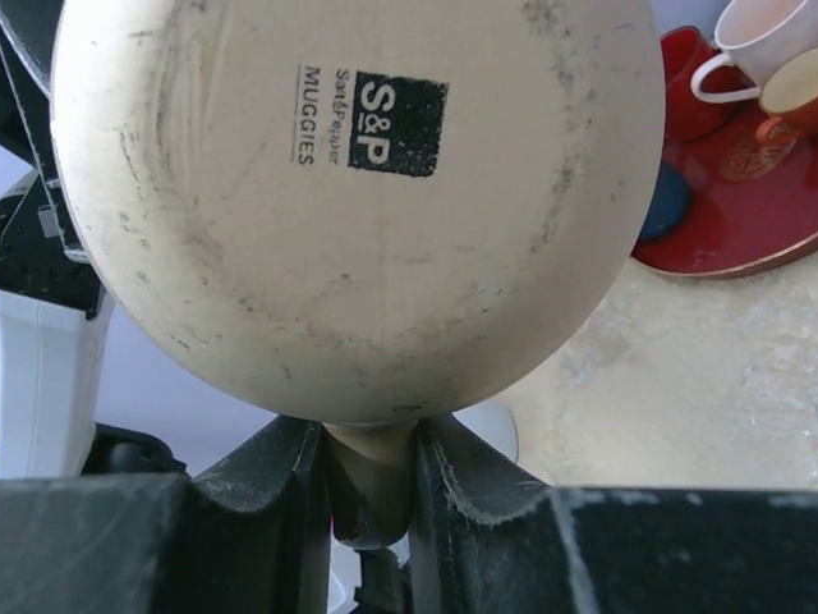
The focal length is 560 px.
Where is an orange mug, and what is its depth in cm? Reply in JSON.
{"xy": [810, 95], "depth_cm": 44.5}
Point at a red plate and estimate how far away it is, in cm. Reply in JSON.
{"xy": [785, 197], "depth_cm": 48.4}
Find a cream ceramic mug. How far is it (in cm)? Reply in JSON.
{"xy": [766, 28], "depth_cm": 50.0}
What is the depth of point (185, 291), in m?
0.079
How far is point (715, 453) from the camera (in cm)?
44.5
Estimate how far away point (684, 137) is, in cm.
60.6
